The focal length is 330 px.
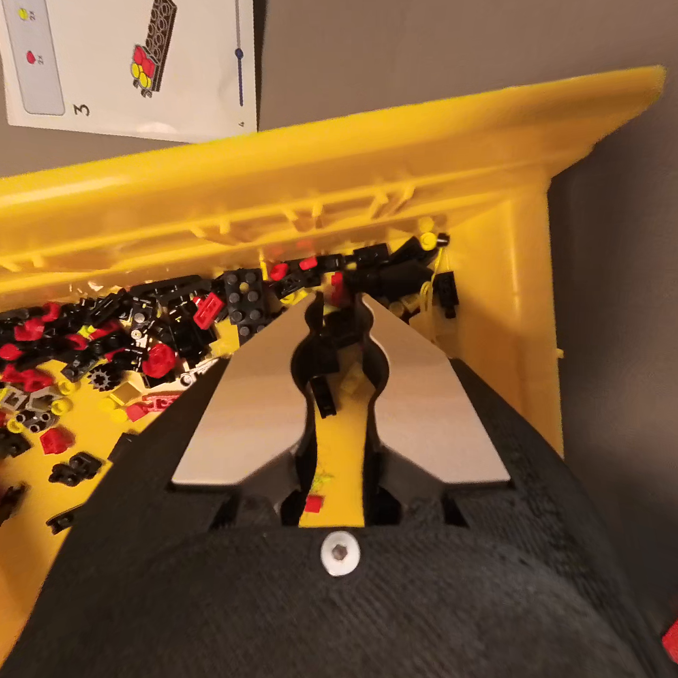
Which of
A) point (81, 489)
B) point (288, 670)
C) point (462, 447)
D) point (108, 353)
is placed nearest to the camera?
point (288, 670)

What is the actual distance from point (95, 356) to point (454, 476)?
0.165 m

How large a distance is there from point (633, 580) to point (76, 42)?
0.400 meters

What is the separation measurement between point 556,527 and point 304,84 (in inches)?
6.92

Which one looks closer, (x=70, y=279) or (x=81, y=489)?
(x=70, y=279)

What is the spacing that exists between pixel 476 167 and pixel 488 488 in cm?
7.0

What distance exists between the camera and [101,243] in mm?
79

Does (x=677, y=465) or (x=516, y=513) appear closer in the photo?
(x=516, y=513)

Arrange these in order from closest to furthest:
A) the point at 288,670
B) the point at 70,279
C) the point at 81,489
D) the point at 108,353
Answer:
the point at 288,670 < the point at 70,279 < the point at 108,353 < the point at 81,489

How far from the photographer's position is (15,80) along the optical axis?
0.443 ft

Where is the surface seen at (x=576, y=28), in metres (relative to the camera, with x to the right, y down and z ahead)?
(0.105, -0.137, 0.139)

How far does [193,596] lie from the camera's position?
1.84 inches

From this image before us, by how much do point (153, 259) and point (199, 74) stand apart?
0.092 m

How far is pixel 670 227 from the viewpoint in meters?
0.158

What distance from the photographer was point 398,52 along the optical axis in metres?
0.139

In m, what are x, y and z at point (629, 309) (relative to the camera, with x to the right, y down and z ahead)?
(0.151, -0.015, 0.166)

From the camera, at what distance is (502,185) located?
9.5 cm

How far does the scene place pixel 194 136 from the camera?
142 millimetres

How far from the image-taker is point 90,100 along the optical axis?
0.137 metres

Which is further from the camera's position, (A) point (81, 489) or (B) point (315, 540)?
(A) point (81, 489)

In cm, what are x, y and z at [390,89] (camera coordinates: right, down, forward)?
(2.3, -11.2, 14.2)

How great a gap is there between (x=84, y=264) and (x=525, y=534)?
12.2 centimetres

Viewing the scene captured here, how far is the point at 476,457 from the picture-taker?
0.069 m
